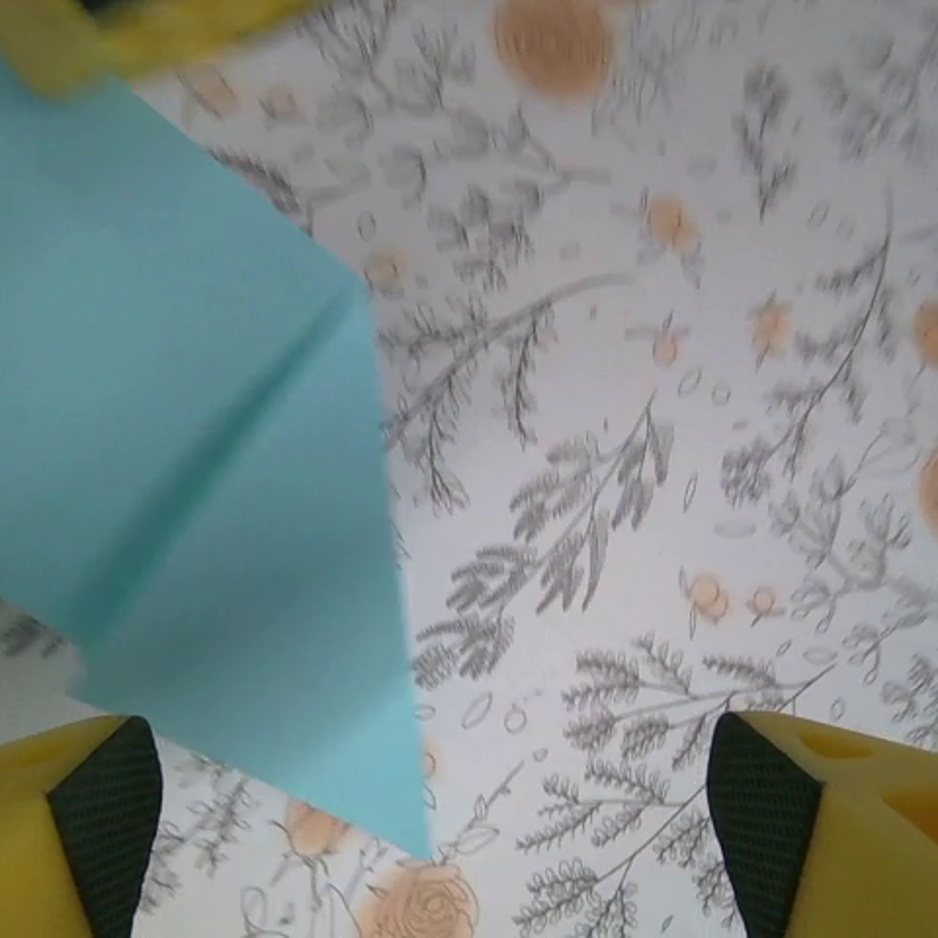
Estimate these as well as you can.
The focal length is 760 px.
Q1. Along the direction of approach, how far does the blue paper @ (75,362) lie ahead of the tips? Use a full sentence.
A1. To be level with the blue paper @ (75,362), the gripper must still advance 6.2 centimeters.

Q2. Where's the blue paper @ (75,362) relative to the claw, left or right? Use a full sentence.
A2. Compared with the jaws, the blue paper @ (75,362) is off to the left.

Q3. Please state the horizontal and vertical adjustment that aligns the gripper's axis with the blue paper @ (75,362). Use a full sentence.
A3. The in-plane displacement from the gripper axis to the blue paper @ (75,362) amounts to 6.4 centimeters left and 2.9 centimeters up.

